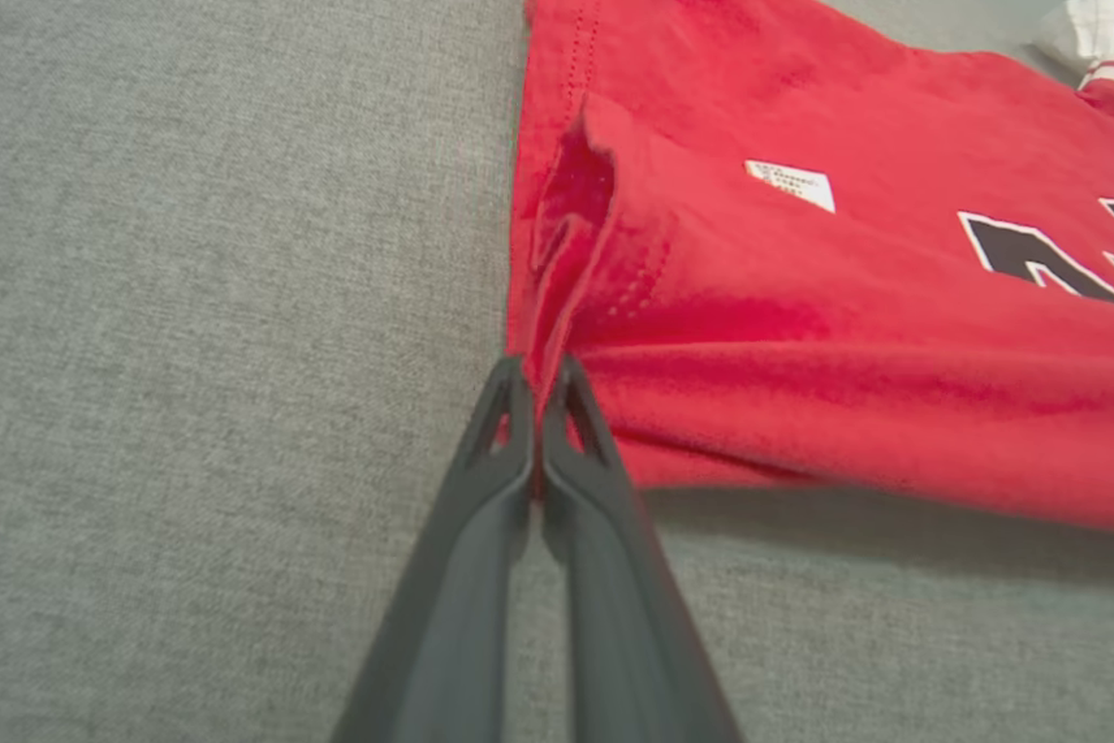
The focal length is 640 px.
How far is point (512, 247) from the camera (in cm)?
14.9
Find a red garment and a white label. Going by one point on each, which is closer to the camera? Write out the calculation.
Red garment: at (988, 419), depth ~ 14.3 cm
White label: at (797, 181), depth ~ 18.7 cm
Comparison: 14.3 < 18.7
Closer: red garment
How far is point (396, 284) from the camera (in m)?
0.14
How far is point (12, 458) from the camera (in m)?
0.11
